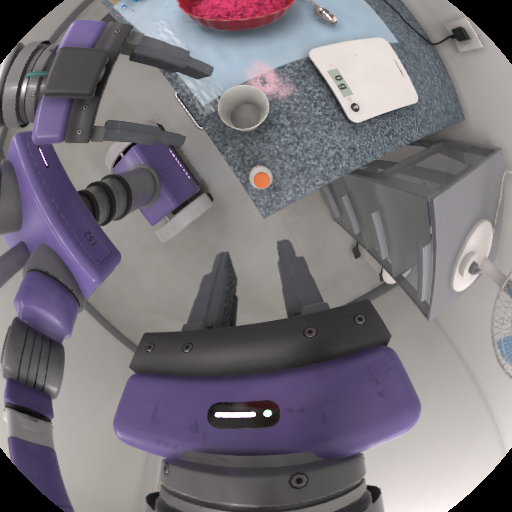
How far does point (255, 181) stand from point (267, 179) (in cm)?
1.6

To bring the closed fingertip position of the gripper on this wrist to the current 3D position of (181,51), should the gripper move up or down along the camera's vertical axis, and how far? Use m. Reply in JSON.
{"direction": "up", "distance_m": 0.168}

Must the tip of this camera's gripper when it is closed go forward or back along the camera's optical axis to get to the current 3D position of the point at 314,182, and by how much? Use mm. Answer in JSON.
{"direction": "forward", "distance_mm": 184}

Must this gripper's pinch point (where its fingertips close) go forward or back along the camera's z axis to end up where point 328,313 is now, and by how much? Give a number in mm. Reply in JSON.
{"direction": "back", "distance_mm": 91}

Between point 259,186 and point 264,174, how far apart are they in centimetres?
1.8

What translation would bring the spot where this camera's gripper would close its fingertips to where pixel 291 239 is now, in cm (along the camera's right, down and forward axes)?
(22.7, -11.0, 106.0)

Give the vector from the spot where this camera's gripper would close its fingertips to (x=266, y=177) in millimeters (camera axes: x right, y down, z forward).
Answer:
(14, -110, 91)

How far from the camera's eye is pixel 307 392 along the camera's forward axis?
3.9 cm

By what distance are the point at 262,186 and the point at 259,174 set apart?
0.017 metres

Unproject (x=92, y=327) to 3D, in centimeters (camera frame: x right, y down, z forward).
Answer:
(-174.9, 76.5, 143.5)

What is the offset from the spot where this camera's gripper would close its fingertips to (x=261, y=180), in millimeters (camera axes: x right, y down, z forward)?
(7, -106, 93)

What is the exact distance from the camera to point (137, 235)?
1177 millimetres

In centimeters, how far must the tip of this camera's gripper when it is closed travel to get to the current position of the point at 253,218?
101.7

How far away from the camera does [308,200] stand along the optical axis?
1091mm

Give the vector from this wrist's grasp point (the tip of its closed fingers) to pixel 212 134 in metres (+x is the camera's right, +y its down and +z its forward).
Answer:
(-0.078, -0.222, 0.138)

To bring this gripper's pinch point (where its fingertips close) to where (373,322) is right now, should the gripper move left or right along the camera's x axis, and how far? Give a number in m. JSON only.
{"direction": "right", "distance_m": 0.039}

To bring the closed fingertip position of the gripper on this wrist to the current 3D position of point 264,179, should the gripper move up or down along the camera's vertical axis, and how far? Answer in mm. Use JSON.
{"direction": "up", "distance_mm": 107}

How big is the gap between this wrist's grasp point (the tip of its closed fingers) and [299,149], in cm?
26.3

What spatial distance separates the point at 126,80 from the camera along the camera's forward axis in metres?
0.646

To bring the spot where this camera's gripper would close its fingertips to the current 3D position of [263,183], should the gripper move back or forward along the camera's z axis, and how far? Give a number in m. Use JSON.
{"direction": "forward", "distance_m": 0.095}
